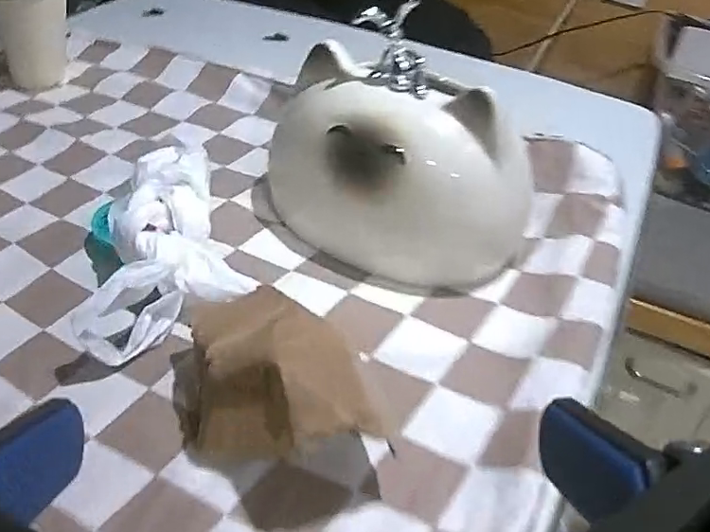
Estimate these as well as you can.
- To move the white cat-shaped ceramic dome onto the spot of the white cup by the shortest path, which way does it go in the image, left or right?
(A) right (B) left
- B
- If the wrist turned the camera toward the white plastic bag at pixel (166, 238), would it be turning right or left?
(A) right (B) left
- B
- Scanning the photo from right to left, which object comes up first: the white cup or the white cat-shaped ceramic dome?
(A) the white cup (B) the white cat-shaped ceramic dome
- B
- In 'the white cat-shaped ceramic dome is ___ the camera than the white cup', which phrase, closer to or farther from, would make the sentence wrong?
(A) closer to (B) farther from
- B
